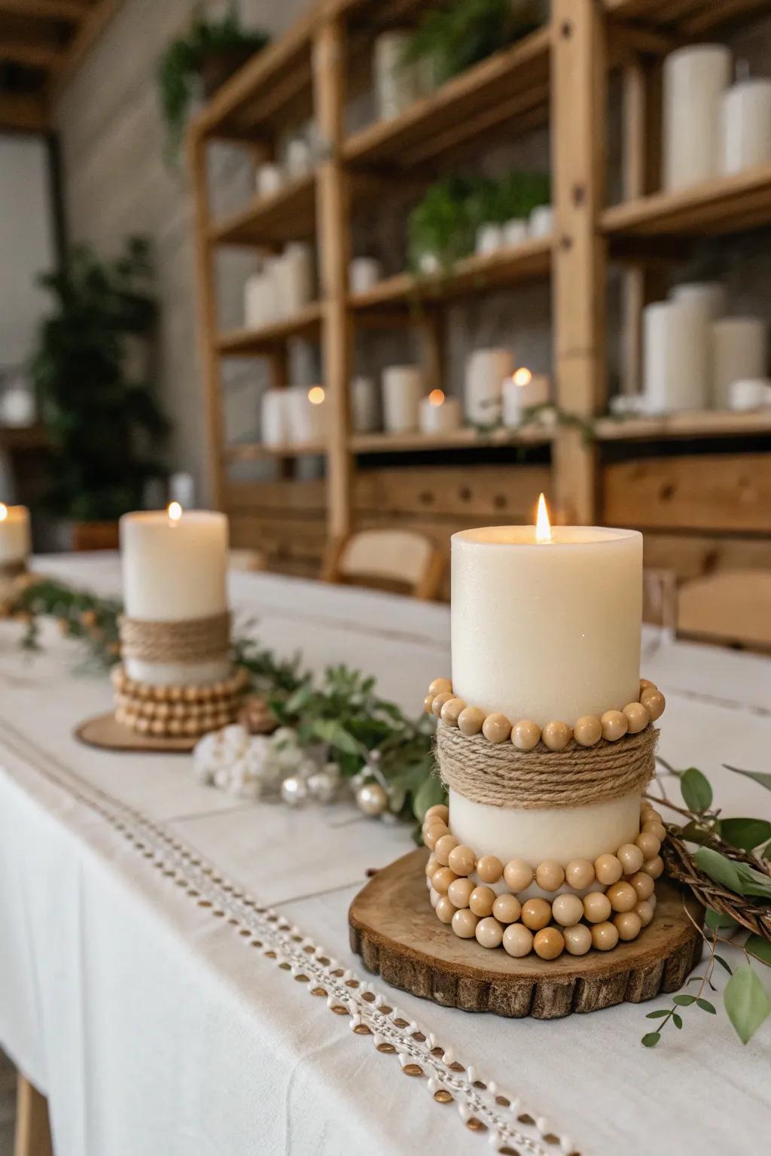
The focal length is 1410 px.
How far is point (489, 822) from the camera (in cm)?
67.0
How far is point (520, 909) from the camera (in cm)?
65.2
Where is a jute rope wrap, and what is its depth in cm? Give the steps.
Pixel: (543, 769)
Endpoints: (440, 769), (652, 771)
Apparent size = √((652 − 440)² + (771 − 769)²) = 212 px
Physical size ≈ 9.9 cm
Depth = focal length × physical size / apparent size = 1410 × 9.9 / 212 = 65.8 cm
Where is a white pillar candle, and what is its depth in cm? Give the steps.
Pixel: (174, 582)
Endpoints: (169, 510), (178, 683)
Apparent size = √((178 − 169)² + (683 − 510)²) = 173 px
Physical size ≈ 12.3 cm
Depth = focal length × physical size / apparent size = 1410 × 12.3 / 173 = 100.2 cm
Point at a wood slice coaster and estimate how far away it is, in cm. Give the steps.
Pixel: (501, 976)
Endpoints: (351, 938), (688, 972)
Apparent size = √((688 − 351)² + (972 − 938)²) = 339 px
Physical size ≈ 15.4 cm
Depth = focal length × physical size / apparent size = 1410 × 15.4 / 339 = 64.1 cm
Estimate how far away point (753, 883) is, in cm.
64.3
